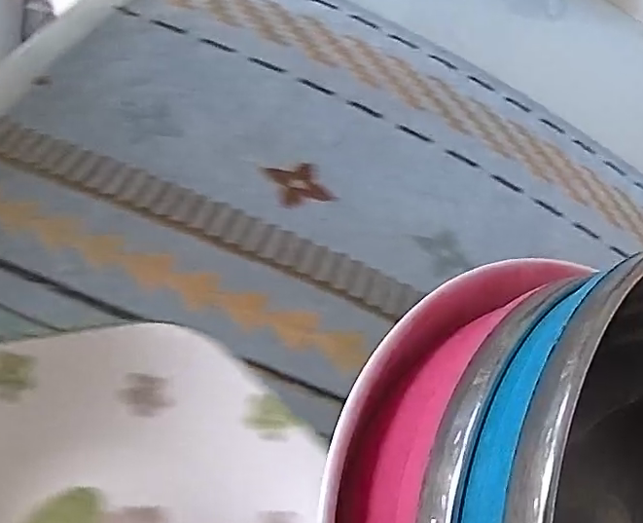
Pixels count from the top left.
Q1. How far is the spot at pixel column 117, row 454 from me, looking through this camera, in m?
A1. 0.208 metres

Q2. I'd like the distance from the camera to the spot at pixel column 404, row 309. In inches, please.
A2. 13.1 inches

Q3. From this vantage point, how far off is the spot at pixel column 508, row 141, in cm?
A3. 48.0 centimetres

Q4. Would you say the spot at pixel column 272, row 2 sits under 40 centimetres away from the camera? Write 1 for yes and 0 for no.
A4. 0

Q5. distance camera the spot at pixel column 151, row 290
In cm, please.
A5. 28.5 centimetres

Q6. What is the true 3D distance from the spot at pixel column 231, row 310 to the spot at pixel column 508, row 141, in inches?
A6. 11.8 inches

